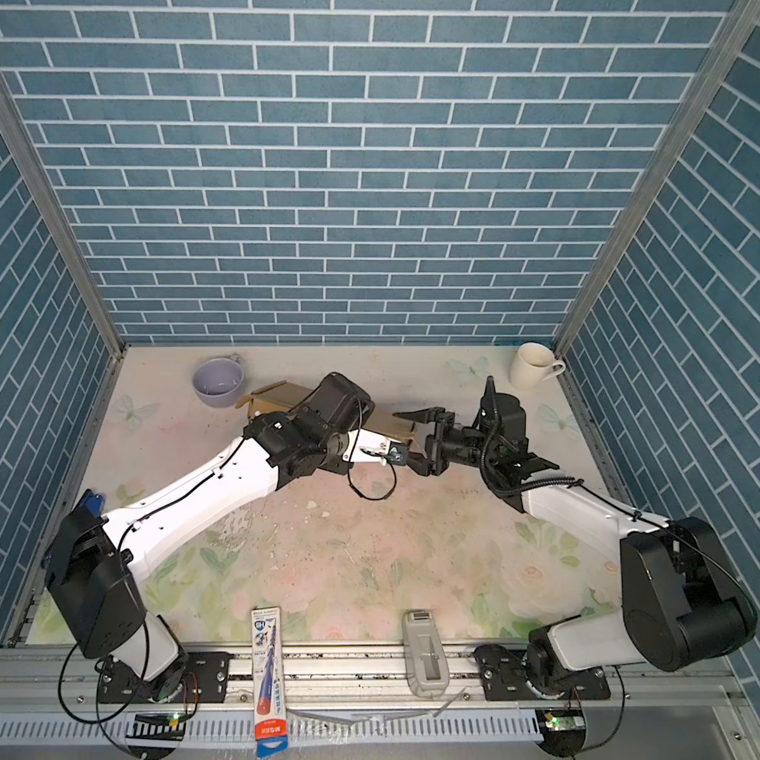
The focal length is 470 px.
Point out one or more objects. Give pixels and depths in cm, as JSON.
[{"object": "grey white remote device", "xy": [427, 671], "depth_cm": 71.9}, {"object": "white ceramic mug", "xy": [532, 363], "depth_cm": 109.2}, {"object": "aluminium front rail frame", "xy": [348, 702], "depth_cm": 73.6}]
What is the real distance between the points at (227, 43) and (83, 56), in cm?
24.0
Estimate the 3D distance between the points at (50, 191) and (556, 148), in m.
0.999
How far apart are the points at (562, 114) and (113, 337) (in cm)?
111.7
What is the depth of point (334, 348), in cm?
125.9
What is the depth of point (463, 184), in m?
0.946
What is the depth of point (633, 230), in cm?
100.1
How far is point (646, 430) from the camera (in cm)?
96.0
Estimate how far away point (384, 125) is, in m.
0.856
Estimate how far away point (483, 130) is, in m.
0.863
